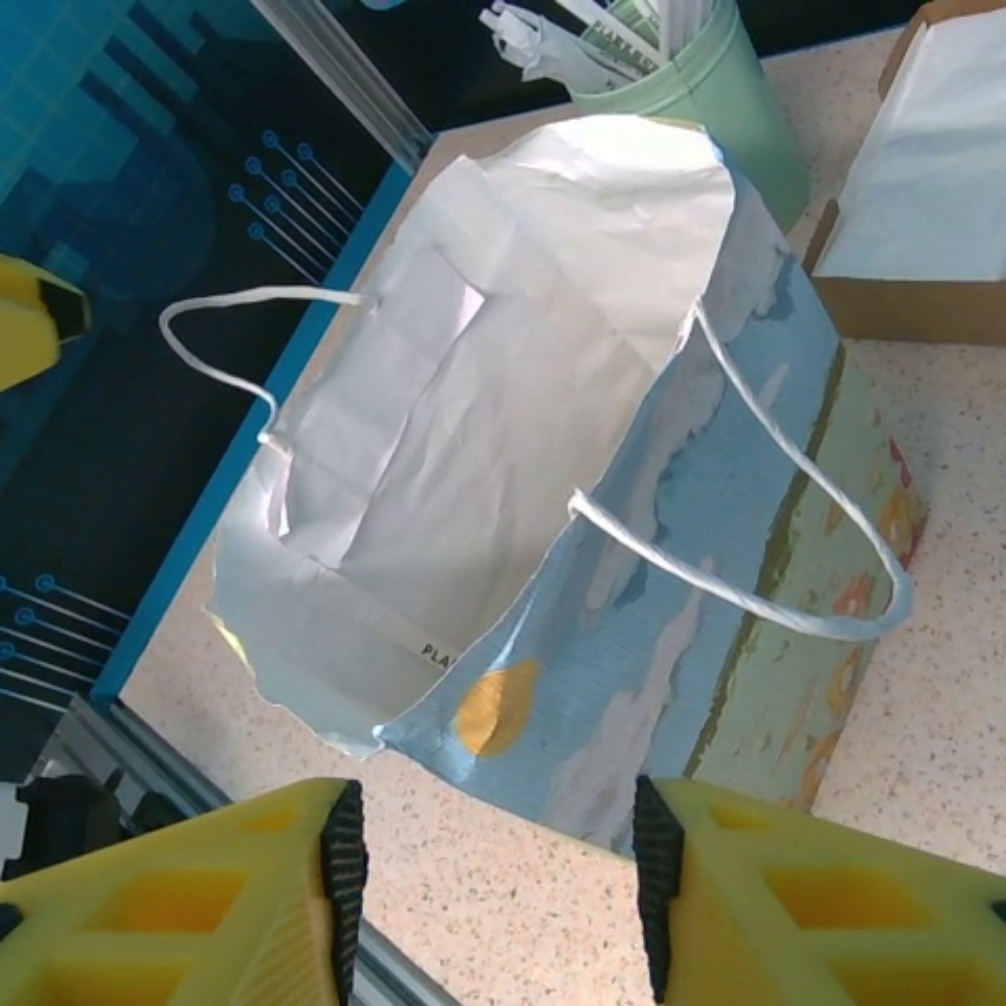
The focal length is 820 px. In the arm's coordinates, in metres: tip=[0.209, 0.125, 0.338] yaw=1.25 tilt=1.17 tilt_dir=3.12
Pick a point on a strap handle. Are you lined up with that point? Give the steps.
Strap handle: at (828, 627)
Spot straight below the gripper: (982, 1001)
Offset right in the image ≈ 0.023 m, after correcting for the viewing angle (in raw pixels, the point is left of the landing spot)
Offset up in the image ≈ 0.057 m
Image right, in the arm's axes = (cos(yaw), sin(yaw)) = (cos(1.25), sin(1.25)) = (0.315, 0.949)
Image up, in the arm's axes = (-sin(yaw), cos(yaw)) = (-0.949, 0.315)
Move = offset right · image right + offset up · image up = 0.023 · (0.315, 0.949) + 0.057 · (-0.949, 0.315) = (-0.047, 0.040) m
Goal = tip + move = (0.209, 0.125) + (-0.047, 0.040) = (0.162, 0.165) m
Distance to move = √((-0.047)² + 0.040²) = 0.062 m
Lined up (within 0.02 m)? 0.062 ≥ 0.02, so no
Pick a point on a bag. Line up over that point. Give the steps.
Bag: at (485, 535)
Spot straight below the gripper: (982, 1001)
Offset right in the image ≈ -0.126 m
Offset up in the image ≈ 0.182 m
Image right, in the arm's axes = (cos(yaw), sin(yaw)) = (cos(1.25), sin(1.25)) = (0.315, 0.949)
Image up, in the arm's axes = (-sin(yaw), cos(yaw)) = (-0.949, 0.315)
Move = offset right · image right + offset up · image up = -0.126 · (0.315, 0.949) + 0.182 · (-0.949, 0.315) = (-0.212, -0.062) m
Goal = tip + move = (0.209, 0.125) + (-0.212, -0.062) = (-0.003, 0.063) m
Distance to move = √((-0.212)² + (-0.062)²) = 0.221 m
Lined up before the move (within 0.02 m)? 0.221 ≥ 0.02, so no
